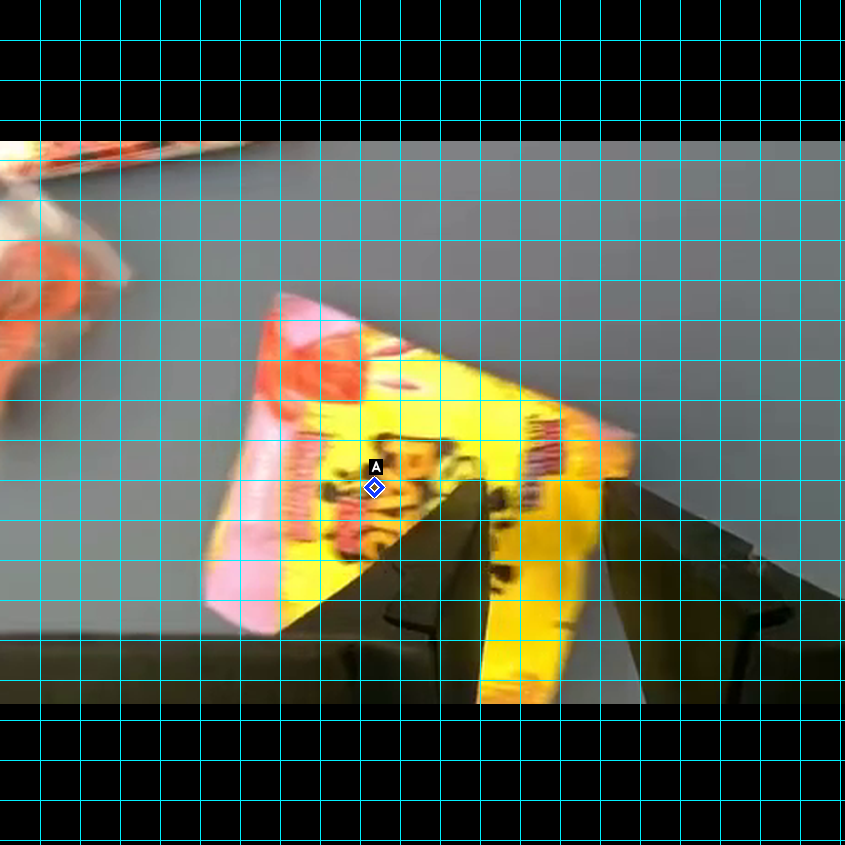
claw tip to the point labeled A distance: 35 mm
